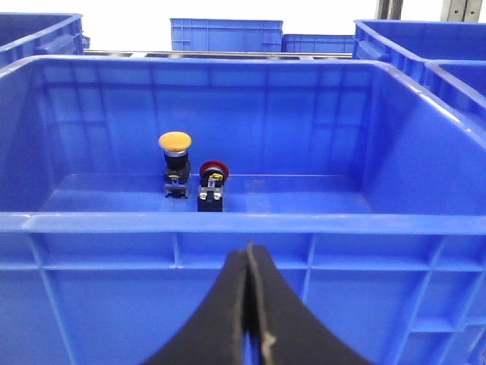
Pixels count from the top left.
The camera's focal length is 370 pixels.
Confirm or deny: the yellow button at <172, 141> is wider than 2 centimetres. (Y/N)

Y

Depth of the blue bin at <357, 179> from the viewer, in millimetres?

487 millimetres

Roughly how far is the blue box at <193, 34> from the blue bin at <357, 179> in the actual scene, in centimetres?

77 centimetres

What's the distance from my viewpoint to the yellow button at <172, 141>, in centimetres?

42 centimetres

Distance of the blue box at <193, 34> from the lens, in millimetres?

1067 millimetres

